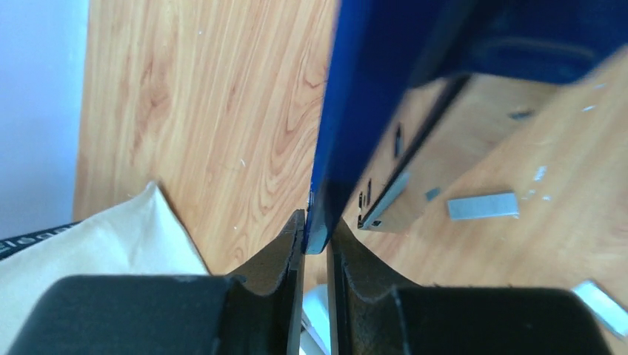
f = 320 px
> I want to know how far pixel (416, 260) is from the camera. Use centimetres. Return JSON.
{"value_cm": 21.4}
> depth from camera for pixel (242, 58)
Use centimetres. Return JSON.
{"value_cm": 26.7}
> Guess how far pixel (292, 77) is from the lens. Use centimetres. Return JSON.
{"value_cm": 24.4}
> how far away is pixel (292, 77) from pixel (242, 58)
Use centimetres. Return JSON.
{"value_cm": 5.5}
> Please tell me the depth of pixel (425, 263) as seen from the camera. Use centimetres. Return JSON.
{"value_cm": 21.2}
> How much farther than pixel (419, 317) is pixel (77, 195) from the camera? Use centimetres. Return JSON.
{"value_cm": 44.7}
